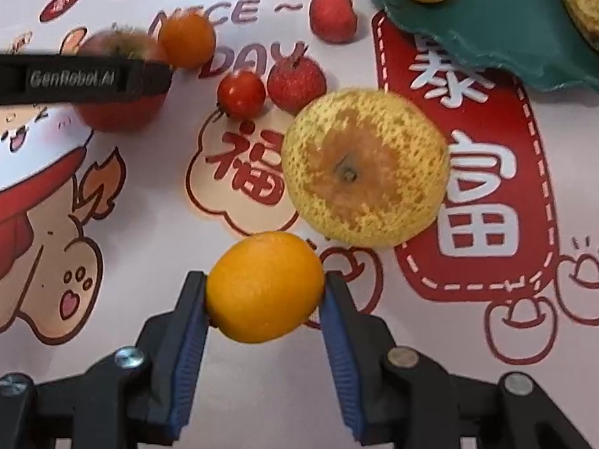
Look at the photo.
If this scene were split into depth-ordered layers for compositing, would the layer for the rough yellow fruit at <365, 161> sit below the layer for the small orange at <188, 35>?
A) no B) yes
A) no
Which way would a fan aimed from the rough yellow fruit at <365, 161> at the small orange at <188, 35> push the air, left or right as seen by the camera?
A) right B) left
B) left
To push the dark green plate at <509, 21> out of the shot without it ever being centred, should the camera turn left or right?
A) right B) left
B) left
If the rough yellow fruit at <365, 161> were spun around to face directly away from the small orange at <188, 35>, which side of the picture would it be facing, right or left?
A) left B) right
B) right
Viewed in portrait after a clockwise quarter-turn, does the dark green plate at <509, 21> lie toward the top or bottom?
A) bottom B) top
A) bottom
